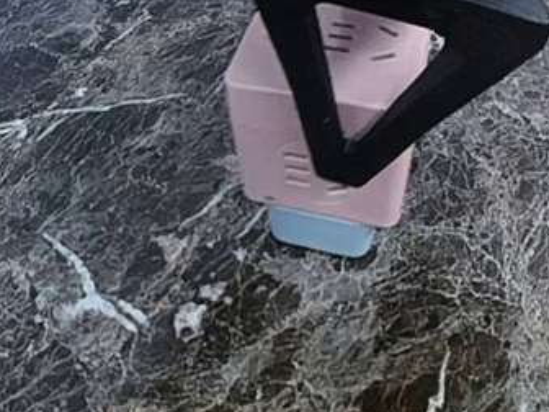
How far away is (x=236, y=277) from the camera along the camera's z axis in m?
0.223

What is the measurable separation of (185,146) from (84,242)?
2.72 inches

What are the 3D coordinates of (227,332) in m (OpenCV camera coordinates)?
(-0.017, 0.048, 0.208)

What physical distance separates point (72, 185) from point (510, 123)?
0.724 ft

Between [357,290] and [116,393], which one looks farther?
[357,290]

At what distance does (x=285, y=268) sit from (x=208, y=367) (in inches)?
1.98

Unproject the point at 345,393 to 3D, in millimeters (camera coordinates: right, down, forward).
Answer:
(26, 66, 191)

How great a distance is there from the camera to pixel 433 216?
0.776ft

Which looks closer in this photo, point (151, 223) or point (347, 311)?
point (347, 311)

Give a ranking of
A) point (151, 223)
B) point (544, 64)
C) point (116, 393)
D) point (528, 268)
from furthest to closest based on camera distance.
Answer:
1. point (544, 64)
2. point (151, 223)
3. point (528, 268)
4. point (116, 393)

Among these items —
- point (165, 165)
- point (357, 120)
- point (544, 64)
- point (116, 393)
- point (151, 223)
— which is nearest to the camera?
point (357, 120)

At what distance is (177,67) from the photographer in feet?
1.017

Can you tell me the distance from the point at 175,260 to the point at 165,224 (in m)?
0.020

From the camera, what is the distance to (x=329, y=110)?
14.3cm

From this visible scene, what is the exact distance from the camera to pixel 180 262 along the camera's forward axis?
22.9 centimetres

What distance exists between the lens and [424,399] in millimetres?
187

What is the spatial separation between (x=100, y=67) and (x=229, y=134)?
0.337ft

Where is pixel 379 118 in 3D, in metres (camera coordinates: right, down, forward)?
(0.029, -0.023, 0.150)

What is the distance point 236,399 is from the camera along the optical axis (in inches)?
7.54

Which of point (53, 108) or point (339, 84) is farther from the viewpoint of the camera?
point (53, 108)

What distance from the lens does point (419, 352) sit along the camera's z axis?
0.199m

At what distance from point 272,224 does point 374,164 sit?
76 mm

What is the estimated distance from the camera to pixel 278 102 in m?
0.163
